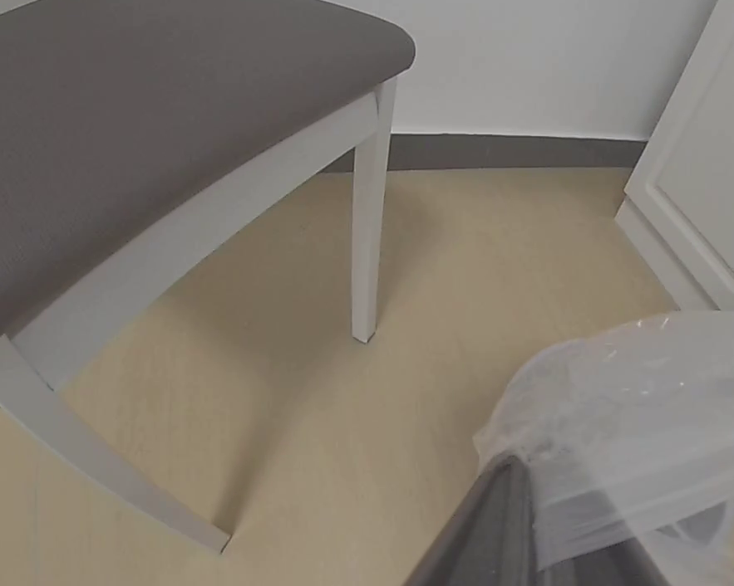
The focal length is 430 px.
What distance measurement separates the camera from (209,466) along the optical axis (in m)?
0.539

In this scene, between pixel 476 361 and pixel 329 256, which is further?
pixel 329 256

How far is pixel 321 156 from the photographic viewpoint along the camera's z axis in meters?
0.333

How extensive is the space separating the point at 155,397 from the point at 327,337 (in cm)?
25.2

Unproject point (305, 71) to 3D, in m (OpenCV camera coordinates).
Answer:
(-0.046, -0.136, 0.260)

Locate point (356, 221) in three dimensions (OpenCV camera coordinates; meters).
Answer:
(-0.013, -0.079, 0.486)

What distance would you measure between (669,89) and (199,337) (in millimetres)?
1140

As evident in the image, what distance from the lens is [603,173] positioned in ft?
3.194

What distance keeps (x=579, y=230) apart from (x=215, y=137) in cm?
81.0

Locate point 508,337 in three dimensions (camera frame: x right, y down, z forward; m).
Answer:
(0.218, 0.074, 0.660)

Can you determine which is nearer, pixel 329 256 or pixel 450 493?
pixel 450 493

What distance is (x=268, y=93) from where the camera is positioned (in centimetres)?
24.1

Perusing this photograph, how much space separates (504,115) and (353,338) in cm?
57.4

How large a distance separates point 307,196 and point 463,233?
312mm

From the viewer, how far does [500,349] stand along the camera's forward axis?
25.47 inches

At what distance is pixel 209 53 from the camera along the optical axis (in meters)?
0.267

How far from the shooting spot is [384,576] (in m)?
0.459

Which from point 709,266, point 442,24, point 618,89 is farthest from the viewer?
point 618,89

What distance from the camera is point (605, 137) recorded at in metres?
0.910

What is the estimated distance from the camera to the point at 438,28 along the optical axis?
2.245ft

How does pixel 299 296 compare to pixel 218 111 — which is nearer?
pixel 218 111

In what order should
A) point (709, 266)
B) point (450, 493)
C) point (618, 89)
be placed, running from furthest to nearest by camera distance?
1. point (618, 89)
2. point (709, 266)
3. point (450, 493)

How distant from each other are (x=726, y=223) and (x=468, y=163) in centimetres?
57.1
